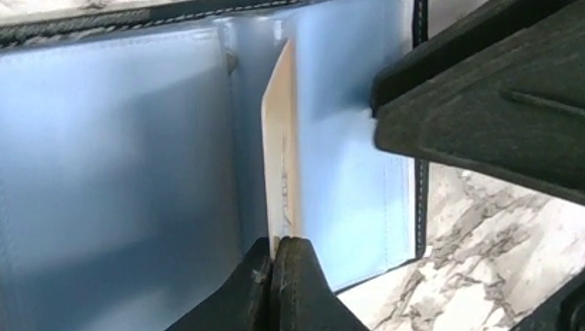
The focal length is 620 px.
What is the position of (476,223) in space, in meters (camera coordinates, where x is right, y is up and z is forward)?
(0.083, -0.026, 0.275)

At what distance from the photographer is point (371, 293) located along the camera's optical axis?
23.6 cm

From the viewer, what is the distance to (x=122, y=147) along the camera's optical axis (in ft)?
0.47

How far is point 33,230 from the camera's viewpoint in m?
0.14

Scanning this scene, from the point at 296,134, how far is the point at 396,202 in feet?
0.19

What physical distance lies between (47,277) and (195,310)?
0.195ft

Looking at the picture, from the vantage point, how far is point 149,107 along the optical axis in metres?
0.15

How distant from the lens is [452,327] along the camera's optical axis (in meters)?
0.29

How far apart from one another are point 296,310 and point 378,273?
5.14 inches

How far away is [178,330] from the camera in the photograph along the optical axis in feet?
0.29

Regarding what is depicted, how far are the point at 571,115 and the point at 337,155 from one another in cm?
6.7

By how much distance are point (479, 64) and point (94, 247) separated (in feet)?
0.35

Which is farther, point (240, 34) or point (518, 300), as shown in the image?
point (518, 300)

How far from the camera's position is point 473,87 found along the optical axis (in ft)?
0.53

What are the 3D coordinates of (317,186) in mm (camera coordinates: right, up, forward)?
(8, -6, 186)

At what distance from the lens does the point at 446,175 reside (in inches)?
9.77

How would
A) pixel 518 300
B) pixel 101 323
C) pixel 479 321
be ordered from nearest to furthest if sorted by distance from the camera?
1. pixel 101 323
2. pixel 479 321
3. pixel 518 300

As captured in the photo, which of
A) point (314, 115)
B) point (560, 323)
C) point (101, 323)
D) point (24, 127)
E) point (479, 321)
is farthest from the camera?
point (560, 323)

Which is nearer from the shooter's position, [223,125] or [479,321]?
[223,125]

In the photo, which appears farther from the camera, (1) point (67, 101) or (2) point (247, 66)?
(2) point (247, 66)

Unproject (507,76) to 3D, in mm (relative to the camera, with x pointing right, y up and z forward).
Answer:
(56, 23, 159)

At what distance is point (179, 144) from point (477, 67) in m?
0.08

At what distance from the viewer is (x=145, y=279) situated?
0.16m
